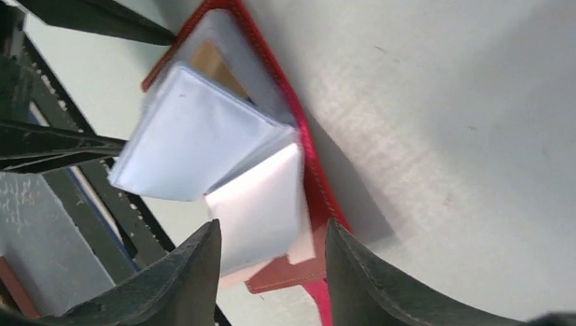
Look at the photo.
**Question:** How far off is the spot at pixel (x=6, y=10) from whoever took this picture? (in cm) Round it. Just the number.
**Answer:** 22

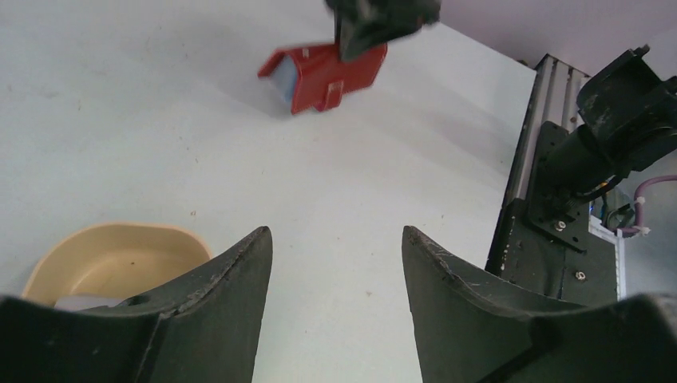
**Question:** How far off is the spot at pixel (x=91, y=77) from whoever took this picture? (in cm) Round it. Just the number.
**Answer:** 35

